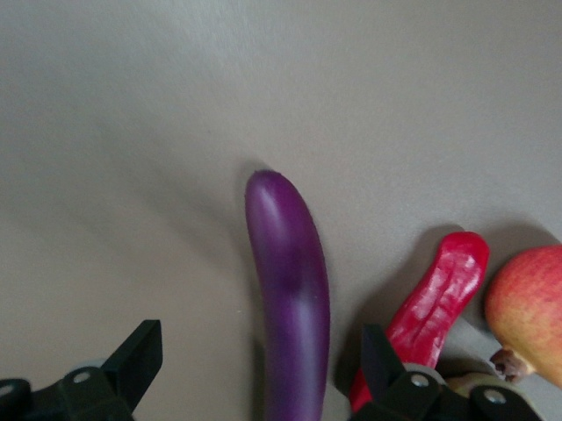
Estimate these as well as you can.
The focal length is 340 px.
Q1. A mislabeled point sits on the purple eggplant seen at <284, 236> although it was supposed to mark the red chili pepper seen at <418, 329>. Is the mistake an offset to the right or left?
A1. left

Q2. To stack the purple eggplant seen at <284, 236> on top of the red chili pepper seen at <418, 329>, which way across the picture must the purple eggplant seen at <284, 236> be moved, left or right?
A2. right

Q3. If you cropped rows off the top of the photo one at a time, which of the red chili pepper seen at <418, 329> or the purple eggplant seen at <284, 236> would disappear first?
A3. the purple eggplant

